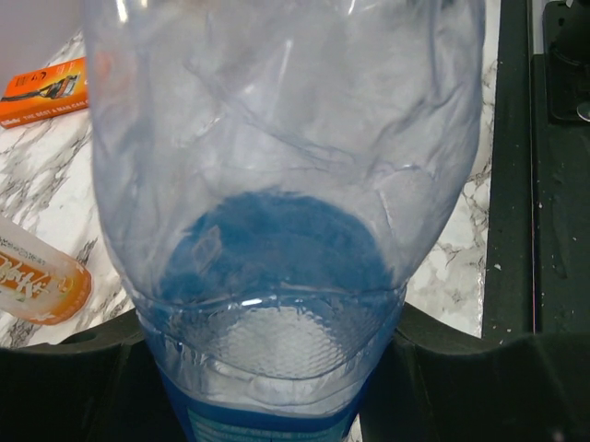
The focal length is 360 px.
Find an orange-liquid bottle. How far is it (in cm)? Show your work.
Pixel: (46, 285)
Opposite edges: (10, 313), (50, 246)
Span in the image = √((50 - 10)² + (313 - 246)²) = 78 px
True span ≈ 6.1 cm
Depth = focal length · true span / span in the image = 360 · 6.1 / 78 = 28.2 cm
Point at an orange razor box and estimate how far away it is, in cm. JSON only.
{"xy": [52, 91], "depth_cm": 52.7}
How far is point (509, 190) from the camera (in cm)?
32.2
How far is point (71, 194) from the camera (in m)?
0.429
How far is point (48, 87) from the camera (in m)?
0.533
